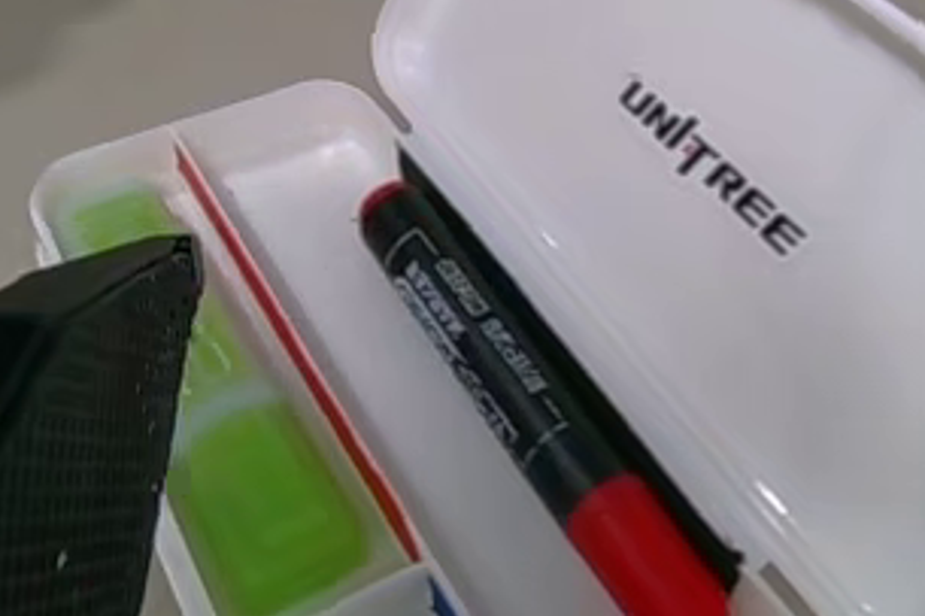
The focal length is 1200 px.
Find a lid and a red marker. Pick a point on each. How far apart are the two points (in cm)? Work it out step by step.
Lid: at (729, 165), depth ≈ 21.9 cm
Red marker: at (602, 505), depth ≈ 20.7 cm
Gap in the image plane ≈ 6.4 cm
Depth gap = 21.9 - 20.7 = 1.2 cm
Total distance = √(gap in the image plane² + depth gap²) = √(6.4² + 1.2²) = 6.5 cm
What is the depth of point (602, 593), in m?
0.213
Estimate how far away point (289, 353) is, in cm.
23.8
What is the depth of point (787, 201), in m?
0.210
